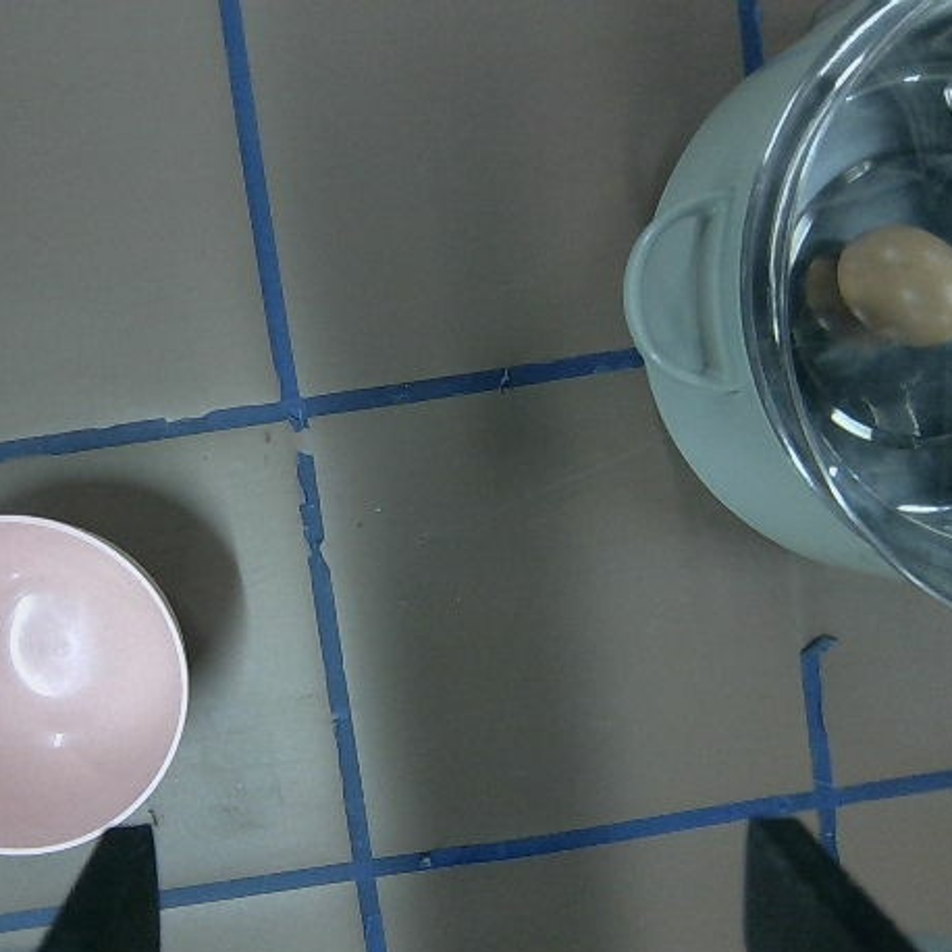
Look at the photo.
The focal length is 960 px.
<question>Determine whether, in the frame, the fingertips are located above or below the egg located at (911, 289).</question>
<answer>below</answer>
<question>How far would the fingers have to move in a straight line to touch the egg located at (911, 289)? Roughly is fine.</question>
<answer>roughly 13 inches</answer>
